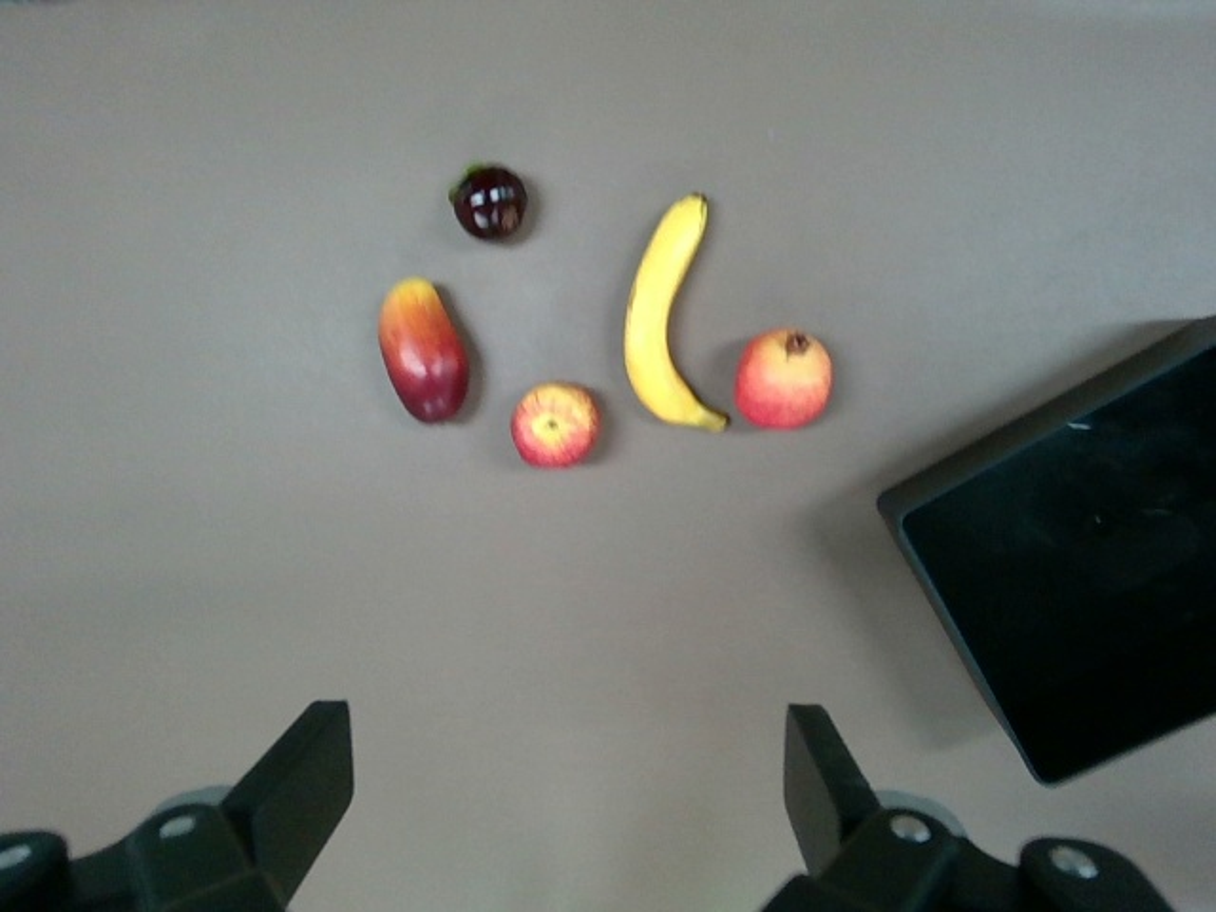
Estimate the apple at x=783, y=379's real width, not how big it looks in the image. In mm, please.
72mm.
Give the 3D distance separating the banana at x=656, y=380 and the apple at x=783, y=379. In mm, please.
103mm.
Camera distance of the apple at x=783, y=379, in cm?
55.5cm.
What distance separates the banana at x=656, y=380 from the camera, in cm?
59.9cm.
